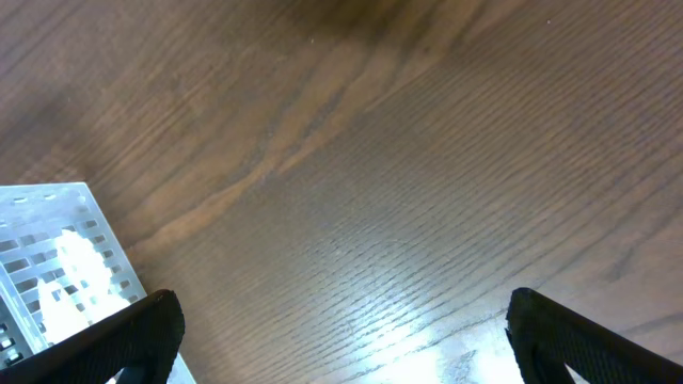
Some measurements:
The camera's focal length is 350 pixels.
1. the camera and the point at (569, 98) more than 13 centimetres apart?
Yes.
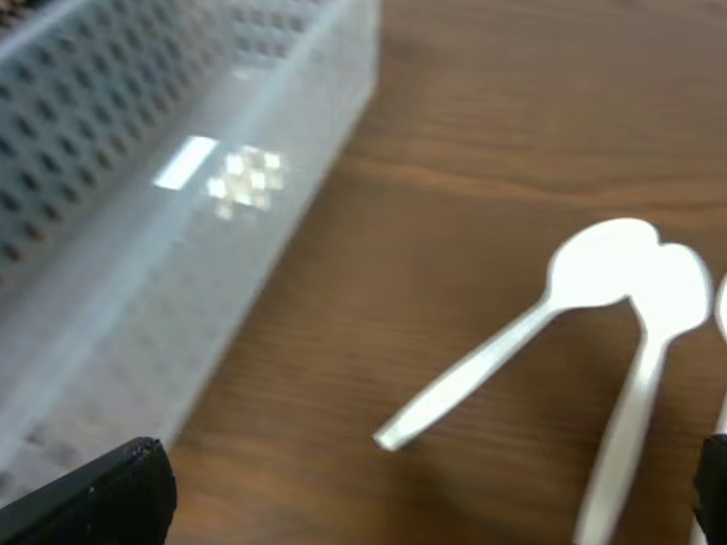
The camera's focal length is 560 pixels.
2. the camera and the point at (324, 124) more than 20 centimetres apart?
Yes.
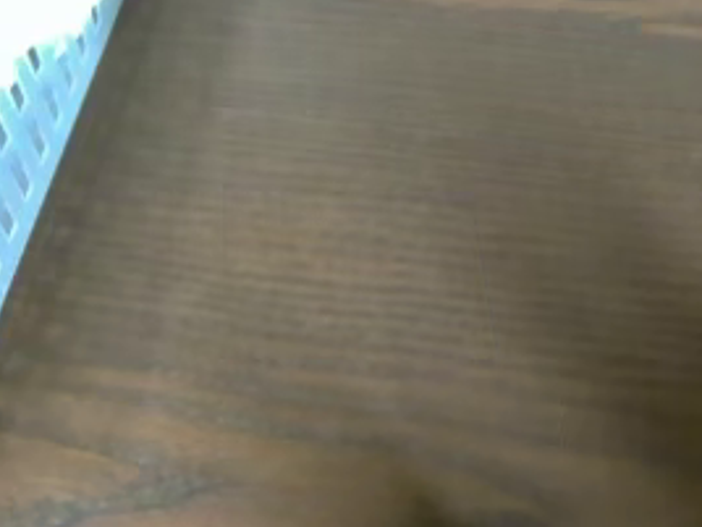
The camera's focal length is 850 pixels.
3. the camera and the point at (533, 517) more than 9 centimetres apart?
Yes.
